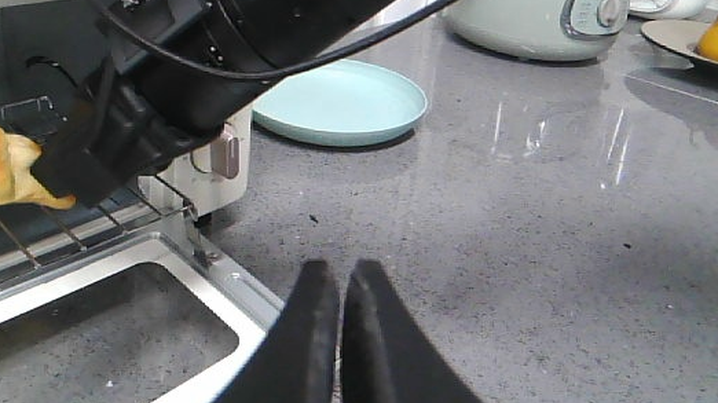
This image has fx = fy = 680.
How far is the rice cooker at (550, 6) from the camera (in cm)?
87.3
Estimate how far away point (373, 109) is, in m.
0.701
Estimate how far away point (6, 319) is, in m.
0.355
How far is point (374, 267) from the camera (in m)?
0.106
